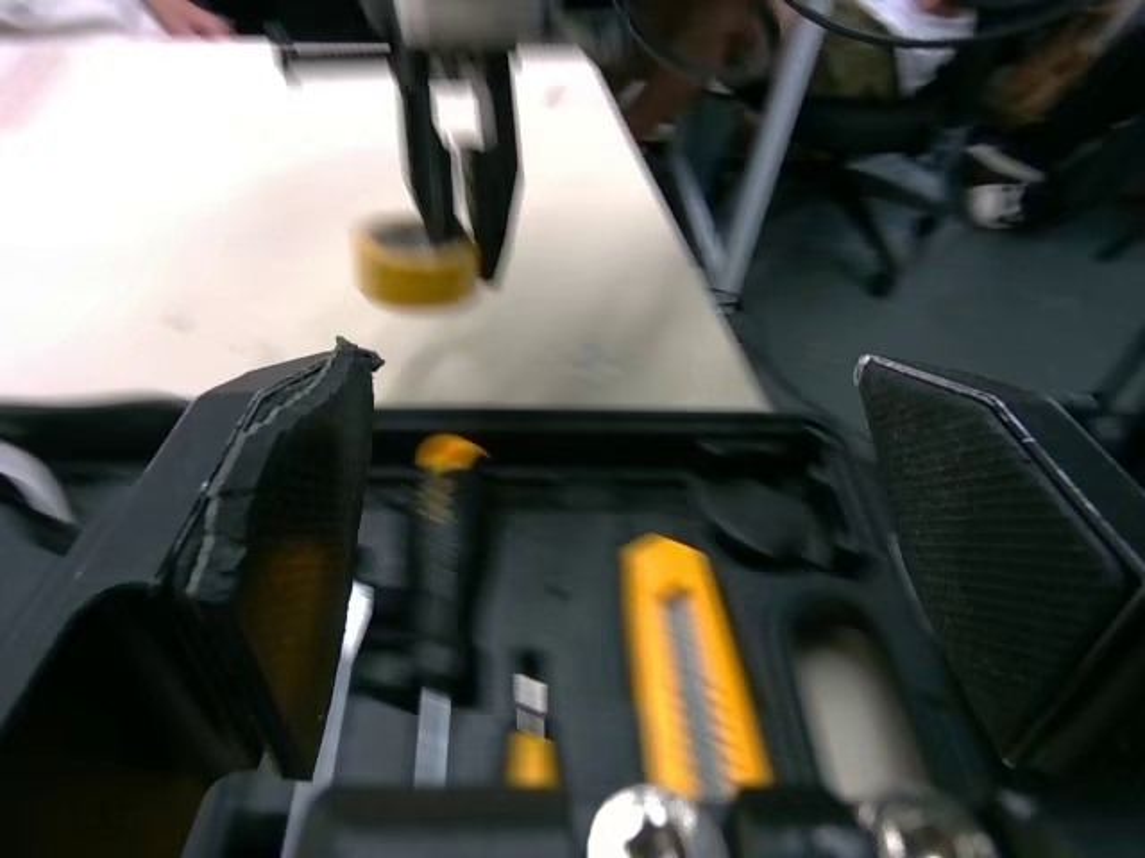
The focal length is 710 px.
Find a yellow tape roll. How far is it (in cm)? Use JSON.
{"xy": [403, 269], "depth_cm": 26.3}
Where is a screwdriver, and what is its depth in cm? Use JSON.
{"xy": [448, 504], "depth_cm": 23.4}
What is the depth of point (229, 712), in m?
0.061
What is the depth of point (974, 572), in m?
0.074
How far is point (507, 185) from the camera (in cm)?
27.4
